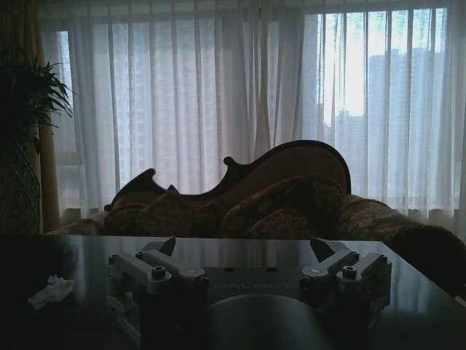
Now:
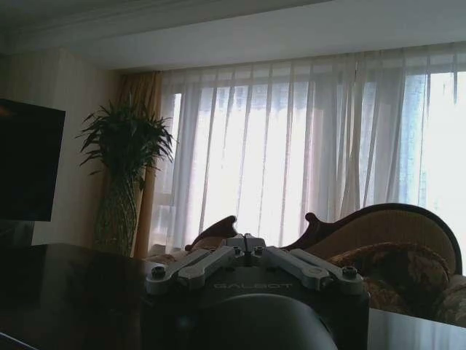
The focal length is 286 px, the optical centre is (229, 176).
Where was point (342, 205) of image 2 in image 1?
[255, 144]
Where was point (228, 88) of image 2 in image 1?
[125, 25]
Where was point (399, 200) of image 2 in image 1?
[303, 136]
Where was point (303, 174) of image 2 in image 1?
[216, 118]
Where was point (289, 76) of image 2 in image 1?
[193, 13]
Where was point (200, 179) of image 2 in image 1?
[108, 132]
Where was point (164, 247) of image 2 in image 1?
[78, 210]
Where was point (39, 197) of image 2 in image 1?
out of view
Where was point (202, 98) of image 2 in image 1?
[96, 38]
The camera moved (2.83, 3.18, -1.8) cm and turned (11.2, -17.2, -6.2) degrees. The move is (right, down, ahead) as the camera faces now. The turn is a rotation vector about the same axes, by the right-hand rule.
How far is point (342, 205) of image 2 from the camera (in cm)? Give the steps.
In image 1: (255, 144)
Lens distortion: small
Corrected for the turn = (255, 144) rotated by (-11.2, 17.2, 6.2) degrees = (347, 208)
Disparity in x = 347 - 342 = 5 px, too small to triangulate
Depth by eye ≈ 232.4 cm
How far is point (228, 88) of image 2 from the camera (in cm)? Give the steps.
In image 1: (125, 25)
Lens distortion: small
Corrected for the turn = (125, 25) rotated by (-11.2, 17.2, 6.2) degrees = (231, 92)
Disparity in y = 92 - 88 = 4 px, too small to triangulate
Depth by eye ≈ 284.5 cm
